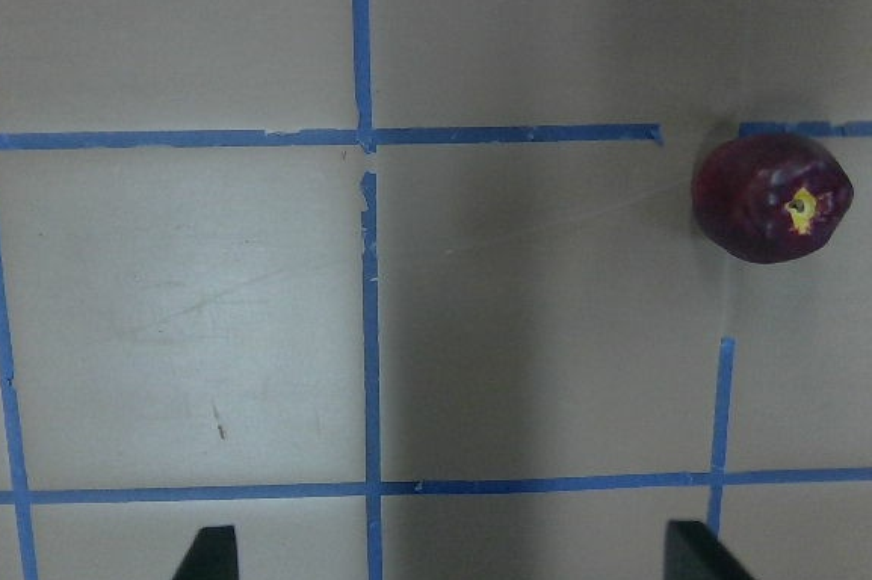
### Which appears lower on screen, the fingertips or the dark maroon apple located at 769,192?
The fingertips are lower in the picture.

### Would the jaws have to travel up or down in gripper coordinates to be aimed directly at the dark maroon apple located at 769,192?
In the gripper's own frame, the vertical direction toward the dark maroon apple located at 769,192 is up.

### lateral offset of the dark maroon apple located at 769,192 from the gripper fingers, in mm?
For the dark maroon apple located at 769,192: 195 mm right.

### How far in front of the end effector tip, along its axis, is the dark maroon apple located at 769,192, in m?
About 0.233 m.

